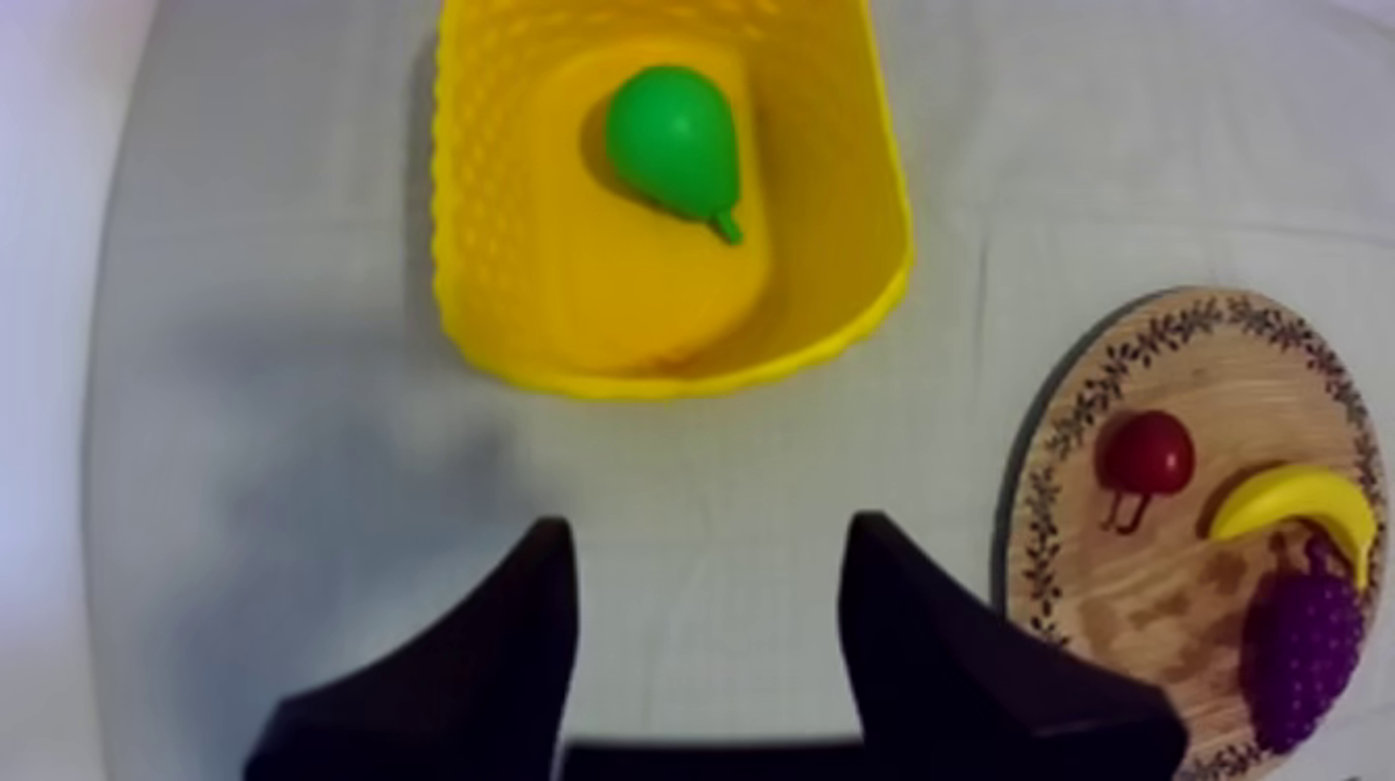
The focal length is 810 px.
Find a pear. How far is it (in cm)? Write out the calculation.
Position in the image: (675, 138)
Opposite edges: (605, 155), (737, 155)
Size in pixels = 737 - 605 = 132 px
True size ~ 6.5 cm
Distance = focal length * true size / size in pixels = 810 * 6.5 / 132 = 39.9 cm
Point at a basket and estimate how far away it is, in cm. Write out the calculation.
Position in the image: (883, 196)
Opposite edges: (432, 200), (906, 200)
Size in pixels = 906 - 432 = 474 px
True size ~ 19.4 cm
Distance = focal length * true size / size in pixels = 810 * 19.4 / 474 = 33.2 cm
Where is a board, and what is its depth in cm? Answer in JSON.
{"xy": [1132, 595], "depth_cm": 41.2}
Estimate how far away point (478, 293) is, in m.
0.33
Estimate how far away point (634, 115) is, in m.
0.37
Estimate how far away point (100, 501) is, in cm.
40.4
